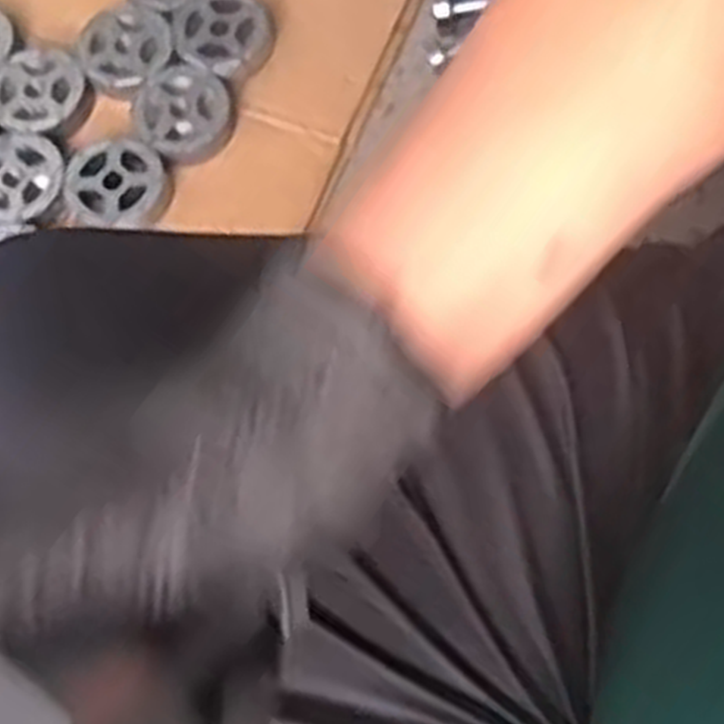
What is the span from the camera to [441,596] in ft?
1.448

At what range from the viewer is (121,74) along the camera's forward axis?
100.5 cm

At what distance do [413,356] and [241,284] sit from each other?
0.562 ft

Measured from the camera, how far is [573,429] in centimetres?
43.8

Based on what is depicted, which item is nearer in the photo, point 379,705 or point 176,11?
point 379,705

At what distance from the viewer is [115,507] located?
10.33 inches

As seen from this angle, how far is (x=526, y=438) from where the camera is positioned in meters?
0.431

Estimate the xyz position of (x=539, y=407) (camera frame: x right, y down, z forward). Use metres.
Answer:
(0.066, 0.016, 0.433)

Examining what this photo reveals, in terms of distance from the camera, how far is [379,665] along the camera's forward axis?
447 mm

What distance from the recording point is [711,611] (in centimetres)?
36.4

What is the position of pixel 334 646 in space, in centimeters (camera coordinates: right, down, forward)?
(-0.8, 9.9, 43.4)

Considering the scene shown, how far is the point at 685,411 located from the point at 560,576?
8.4cm

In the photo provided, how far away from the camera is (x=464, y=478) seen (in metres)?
0.427

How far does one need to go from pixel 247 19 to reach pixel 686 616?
0.757m

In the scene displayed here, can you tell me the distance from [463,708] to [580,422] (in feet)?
0.399

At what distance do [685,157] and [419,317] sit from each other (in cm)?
8.8

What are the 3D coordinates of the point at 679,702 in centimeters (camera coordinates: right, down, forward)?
(9.9, 10.5, 36.6)

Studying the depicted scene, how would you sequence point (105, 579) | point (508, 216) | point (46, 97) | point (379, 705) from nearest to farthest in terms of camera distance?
point (105, 579), point (508, 216), point (379, 705), point (46, 97)

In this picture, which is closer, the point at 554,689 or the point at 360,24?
the point at 554,689

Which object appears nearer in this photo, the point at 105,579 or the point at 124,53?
the point at 105,579

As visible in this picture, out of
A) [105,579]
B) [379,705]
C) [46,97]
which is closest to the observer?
[105,579]

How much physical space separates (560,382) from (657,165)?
0.138 meters

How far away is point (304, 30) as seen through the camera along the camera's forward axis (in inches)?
40.38
